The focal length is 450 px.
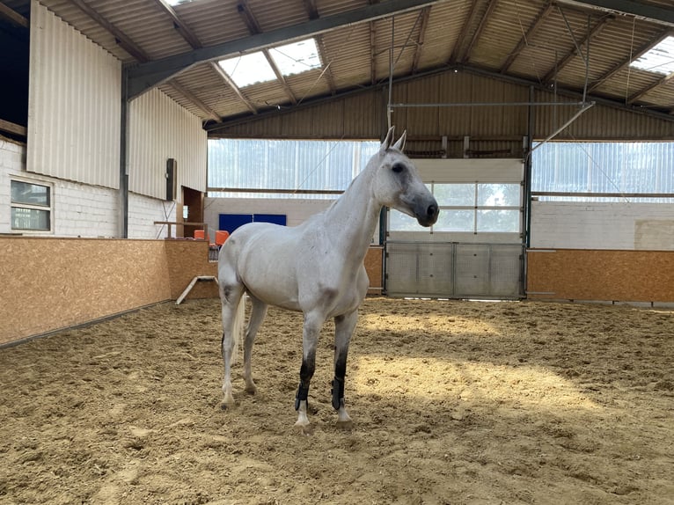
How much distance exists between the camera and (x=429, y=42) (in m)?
11.8

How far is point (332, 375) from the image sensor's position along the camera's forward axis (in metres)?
4.41

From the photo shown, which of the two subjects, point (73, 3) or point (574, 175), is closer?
point (73, 3)

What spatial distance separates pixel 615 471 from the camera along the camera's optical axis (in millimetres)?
2492

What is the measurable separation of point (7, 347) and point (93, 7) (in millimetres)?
5301

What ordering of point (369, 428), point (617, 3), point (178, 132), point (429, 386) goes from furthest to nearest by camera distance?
point (178, 132)
point (617, 3)
point (429, 386)
point (369, 428)

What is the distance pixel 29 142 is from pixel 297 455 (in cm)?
632

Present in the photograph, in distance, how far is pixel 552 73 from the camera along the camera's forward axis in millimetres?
12945

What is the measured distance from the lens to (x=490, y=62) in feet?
43.2

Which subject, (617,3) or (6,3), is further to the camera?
(617,3)

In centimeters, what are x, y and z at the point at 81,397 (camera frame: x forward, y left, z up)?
(353, 202, -114)

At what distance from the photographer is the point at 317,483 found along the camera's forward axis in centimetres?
230

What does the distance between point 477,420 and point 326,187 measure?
11081mm

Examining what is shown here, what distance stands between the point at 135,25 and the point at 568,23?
893 cm

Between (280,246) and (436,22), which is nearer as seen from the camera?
(280,246)

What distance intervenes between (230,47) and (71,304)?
5529 millimetres

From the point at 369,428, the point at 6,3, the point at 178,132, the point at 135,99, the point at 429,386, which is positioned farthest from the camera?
the point at 178,132

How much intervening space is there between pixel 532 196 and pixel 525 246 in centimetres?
207

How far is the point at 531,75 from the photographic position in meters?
13.3

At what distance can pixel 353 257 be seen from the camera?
2943 mm

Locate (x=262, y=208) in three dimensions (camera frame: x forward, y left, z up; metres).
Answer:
(13.66, 2.27, 1.36)

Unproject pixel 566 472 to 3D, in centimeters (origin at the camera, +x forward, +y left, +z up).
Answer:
(247, -127, -121)

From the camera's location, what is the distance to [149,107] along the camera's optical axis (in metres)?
10.0
